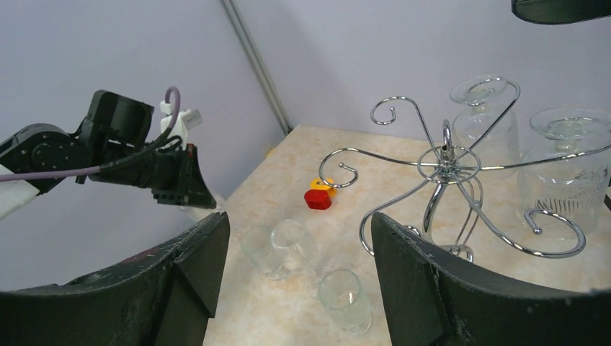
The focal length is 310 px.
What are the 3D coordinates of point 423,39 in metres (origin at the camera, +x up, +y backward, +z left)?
(0.282, -0.642, -0.244)

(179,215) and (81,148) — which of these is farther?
(179,215)

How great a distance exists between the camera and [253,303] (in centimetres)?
63.7

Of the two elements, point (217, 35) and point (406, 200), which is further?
point (217, 35)

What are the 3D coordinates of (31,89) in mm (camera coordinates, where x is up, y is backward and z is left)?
(165, -592, 528)

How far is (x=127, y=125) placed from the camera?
15.73 inches

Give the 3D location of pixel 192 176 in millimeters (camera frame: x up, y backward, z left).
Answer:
(-2, -513, 186)

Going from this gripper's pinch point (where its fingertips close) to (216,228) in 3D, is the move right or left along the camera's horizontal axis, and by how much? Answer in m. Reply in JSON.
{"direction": "left", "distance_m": 0.033}

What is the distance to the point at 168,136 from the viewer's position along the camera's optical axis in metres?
0.462

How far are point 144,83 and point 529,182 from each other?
0.785 metres

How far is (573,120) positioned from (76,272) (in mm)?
924

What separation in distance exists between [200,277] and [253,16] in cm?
89.2

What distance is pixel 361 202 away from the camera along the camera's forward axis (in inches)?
29.06

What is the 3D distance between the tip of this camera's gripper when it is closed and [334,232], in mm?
567

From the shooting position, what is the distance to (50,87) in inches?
24.08

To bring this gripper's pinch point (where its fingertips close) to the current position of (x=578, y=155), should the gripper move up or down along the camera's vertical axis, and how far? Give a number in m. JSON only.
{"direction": "up", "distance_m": 0.037}

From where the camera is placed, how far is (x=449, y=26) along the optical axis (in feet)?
1.957

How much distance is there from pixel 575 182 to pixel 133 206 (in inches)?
33.25

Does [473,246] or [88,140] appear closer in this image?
[88,140]

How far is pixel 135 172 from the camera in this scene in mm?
429

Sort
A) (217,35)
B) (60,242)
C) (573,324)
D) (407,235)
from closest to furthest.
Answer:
(573,324), (407,235), (60,242), (217,35)

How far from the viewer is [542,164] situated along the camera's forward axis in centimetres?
27.4

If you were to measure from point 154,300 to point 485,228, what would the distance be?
63.7 cm

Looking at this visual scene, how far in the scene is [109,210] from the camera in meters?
0.739

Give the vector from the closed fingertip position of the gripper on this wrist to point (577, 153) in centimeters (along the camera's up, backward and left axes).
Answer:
(3.8, -10.5, -22.9)

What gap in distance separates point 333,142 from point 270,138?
0.254 m

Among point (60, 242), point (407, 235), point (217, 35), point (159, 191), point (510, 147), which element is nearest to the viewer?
point (407, 235)
